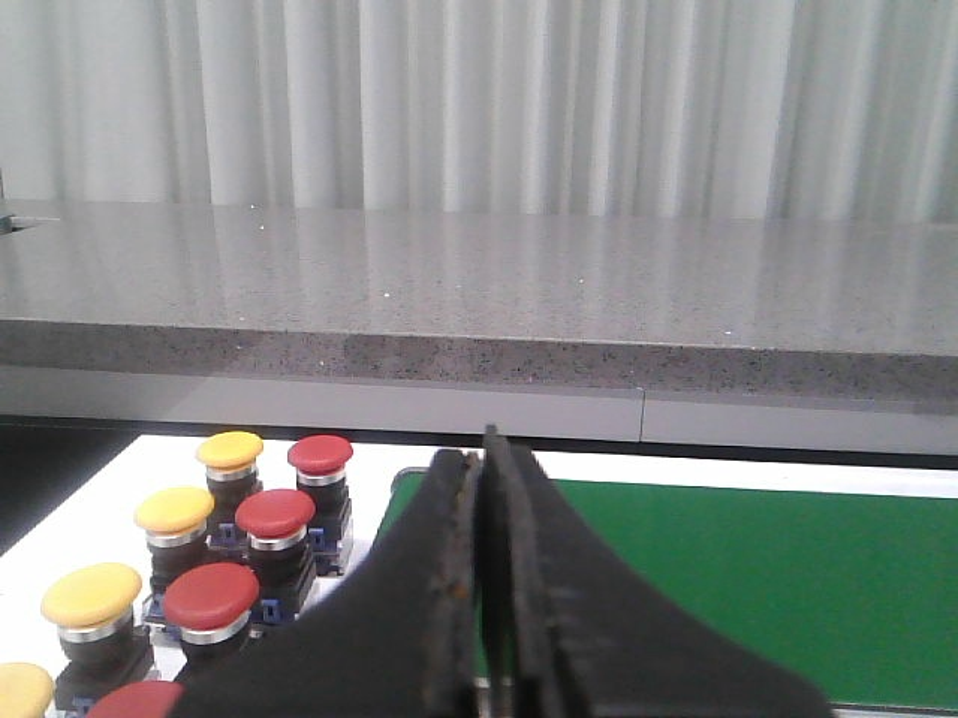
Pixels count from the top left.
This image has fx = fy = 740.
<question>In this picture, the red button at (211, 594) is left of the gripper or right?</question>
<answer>Left.</answer>
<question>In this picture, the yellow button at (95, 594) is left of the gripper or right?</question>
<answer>Left.</answer>
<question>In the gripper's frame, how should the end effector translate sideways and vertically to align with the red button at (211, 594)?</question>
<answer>Left: 11.0cm and down: 14.2cm.</answer>
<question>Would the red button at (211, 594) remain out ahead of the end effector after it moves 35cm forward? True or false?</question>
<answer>False.</answer>
